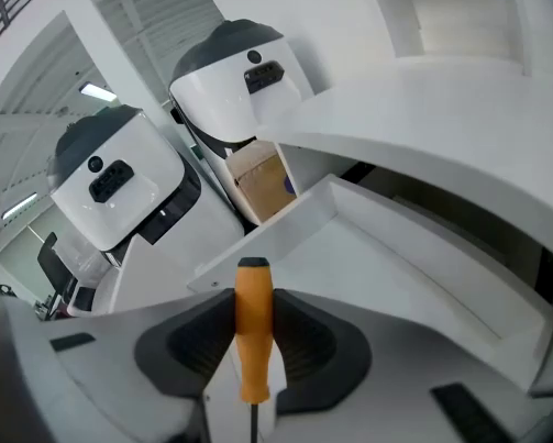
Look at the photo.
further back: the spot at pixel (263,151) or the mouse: Mouse not visible
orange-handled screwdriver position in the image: (253,308)
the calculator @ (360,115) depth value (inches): No calculator in view
